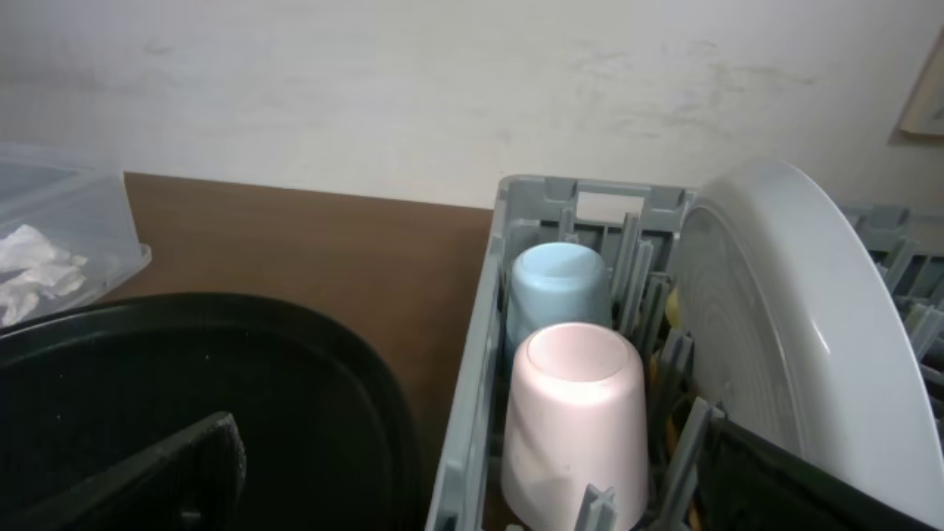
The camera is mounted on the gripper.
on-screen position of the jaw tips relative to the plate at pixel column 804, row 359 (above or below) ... below
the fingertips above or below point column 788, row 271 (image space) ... below
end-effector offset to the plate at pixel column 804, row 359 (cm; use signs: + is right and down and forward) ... +8.3, -0.1, +2.6
